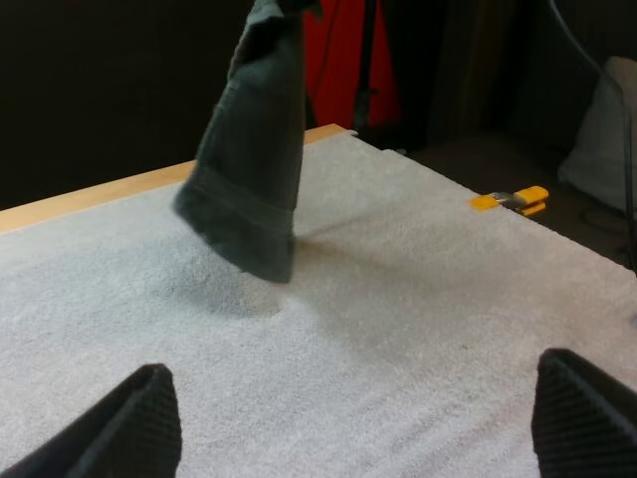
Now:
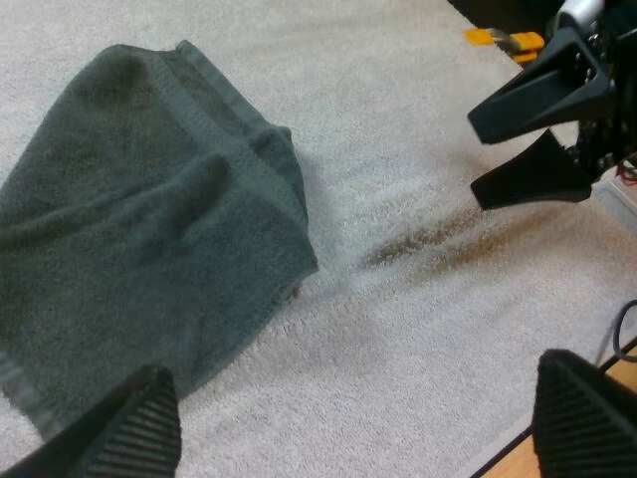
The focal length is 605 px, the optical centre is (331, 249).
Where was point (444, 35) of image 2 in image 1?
[451, 208]
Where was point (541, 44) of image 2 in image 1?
[546, 194]
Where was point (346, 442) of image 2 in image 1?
out of view
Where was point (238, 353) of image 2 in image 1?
out of view
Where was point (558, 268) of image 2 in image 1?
hidden
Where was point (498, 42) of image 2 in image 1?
[503, 203]
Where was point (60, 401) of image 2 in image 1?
out of view
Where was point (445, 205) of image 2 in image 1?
[482, 362]
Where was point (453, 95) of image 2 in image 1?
[470, 258]
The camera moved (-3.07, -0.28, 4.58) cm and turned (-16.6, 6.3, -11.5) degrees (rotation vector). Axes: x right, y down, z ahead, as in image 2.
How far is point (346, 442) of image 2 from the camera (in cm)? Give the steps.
Match in image 1: out of view, so can't triangulate
Depth ≈ 37.8 cm
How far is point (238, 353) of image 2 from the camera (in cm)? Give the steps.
Match in image 1: out of view, so can't triangulate
Depth ≈ 39.4 cm
